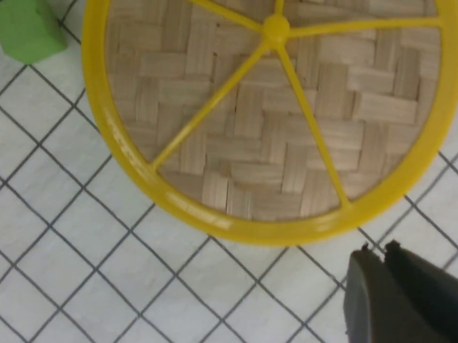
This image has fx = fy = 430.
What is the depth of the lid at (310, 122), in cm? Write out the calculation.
Actual size ≈ 20.9 cm
Opposite edges: (97, 122), (451, 122)
Apparent size = 451 - 97 = 354 px
Depth = focal length × actual size / apparent size = 430 × 20.9 / 354 = 25.4 cm
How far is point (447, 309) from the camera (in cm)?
9.4
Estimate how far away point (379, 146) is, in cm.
25.1
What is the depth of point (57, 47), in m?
0.326
